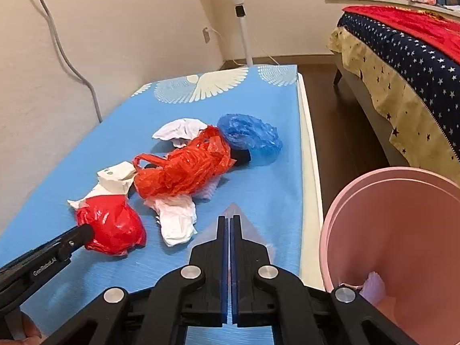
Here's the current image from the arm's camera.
When the pink round plastic bin at (405,224) is dragged toward the photo's centre, which side of it leads, right or left?
A) left
B) right
-> A) left
If the image were flipped top to bottom before planning, on which side, right or left, would the pink round plastic bin at (405,224) appear?
A) right
B) left
-> A) right
